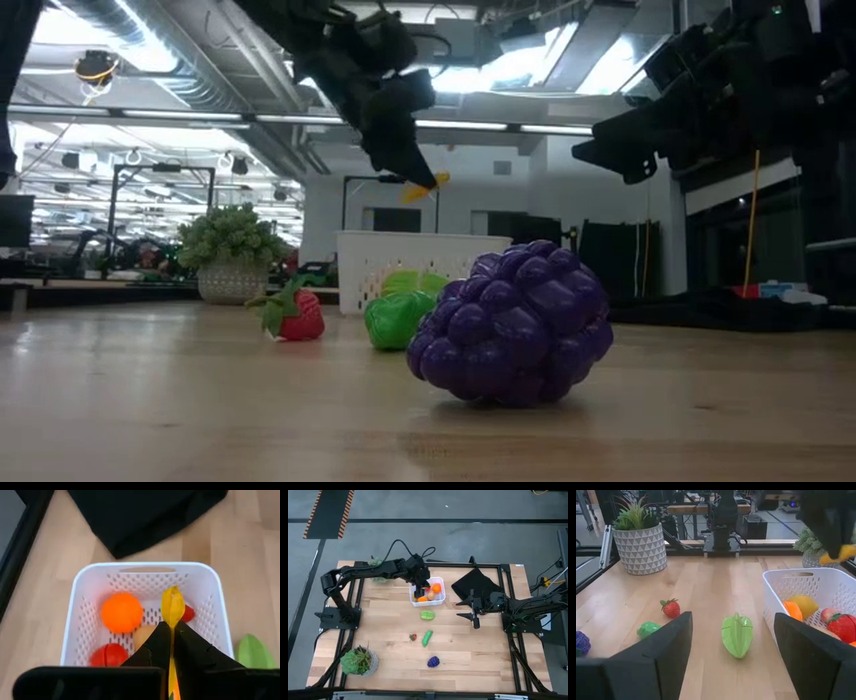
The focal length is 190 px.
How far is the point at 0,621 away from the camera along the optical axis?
0.878 feet

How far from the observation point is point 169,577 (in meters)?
0.22

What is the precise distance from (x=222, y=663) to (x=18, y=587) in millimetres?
306

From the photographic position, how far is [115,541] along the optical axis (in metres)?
0.29

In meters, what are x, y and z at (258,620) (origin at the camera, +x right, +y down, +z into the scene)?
(0.169, 0.037, 0.255)

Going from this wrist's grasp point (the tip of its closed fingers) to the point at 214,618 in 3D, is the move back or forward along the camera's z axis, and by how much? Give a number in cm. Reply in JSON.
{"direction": "forward", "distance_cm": 8.2}

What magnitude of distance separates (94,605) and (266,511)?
1.141 feet

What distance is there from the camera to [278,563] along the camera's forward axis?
11.37 inches

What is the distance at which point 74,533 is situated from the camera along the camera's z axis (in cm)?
32.1

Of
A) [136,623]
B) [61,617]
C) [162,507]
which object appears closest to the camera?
[136,623]

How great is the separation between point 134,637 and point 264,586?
8.38 inches

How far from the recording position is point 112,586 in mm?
231

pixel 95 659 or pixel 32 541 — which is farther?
pixel 32 541

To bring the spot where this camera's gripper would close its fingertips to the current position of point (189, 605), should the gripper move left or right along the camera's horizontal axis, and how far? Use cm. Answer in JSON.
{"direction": "right", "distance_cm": 5.1}

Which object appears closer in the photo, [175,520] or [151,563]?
[151,563]

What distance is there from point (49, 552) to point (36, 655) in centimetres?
15.6

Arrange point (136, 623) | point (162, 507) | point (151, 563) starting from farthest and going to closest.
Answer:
point (162, 507), point (136, 623), point (151, 563)

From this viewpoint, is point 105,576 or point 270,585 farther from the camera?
point 270,585

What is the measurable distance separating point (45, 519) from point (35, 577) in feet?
0.37

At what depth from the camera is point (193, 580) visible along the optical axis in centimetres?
22.0

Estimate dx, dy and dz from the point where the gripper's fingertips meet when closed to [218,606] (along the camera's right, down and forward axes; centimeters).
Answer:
(6.0, -0.8, 7.6)

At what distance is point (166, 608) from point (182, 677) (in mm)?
37

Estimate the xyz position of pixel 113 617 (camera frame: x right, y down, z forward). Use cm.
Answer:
(-3.1, 2.7, 22.6)

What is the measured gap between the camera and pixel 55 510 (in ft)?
1.12

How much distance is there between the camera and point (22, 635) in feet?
0.85

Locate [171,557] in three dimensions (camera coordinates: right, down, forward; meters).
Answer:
(0.050, -0.060, 0.299)

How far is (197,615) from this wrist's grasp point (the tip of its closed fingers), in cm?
14.1
